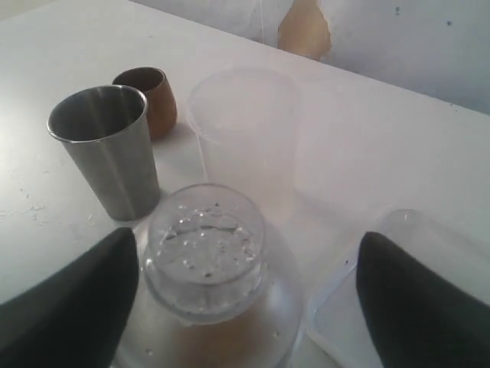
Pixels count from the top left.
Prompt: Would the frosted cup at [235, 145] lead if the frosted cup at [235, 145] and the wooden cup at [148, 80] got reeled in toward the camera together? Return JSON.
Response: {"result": "yes"}

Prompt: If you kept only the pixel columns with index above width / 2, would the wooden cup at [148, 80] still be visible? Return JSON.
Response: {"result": "no"}

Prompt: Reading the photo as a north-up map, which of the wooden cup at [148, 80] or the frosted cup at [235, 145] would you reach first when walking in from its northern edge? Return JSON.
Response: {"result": "the wooden cup"}

